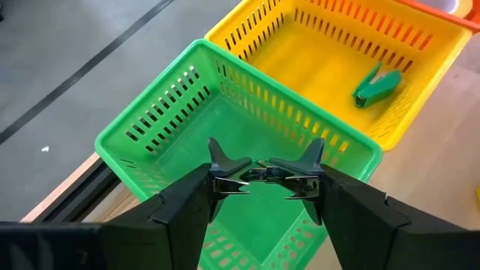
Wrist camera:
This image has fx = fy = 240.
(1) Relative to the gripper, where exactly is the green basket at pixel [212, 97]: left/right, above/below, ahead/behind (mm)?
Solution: left by 37; up by 13; forward by 127
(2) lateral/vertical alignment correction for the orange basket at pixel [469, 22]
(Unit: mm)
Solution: right by 140; up by 72
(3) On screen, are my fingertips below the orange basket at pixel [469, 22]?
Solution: yes
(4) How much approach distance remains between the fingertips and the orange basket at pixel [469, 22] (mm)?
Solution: 80
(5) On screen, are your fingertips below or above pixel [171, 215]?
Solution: above
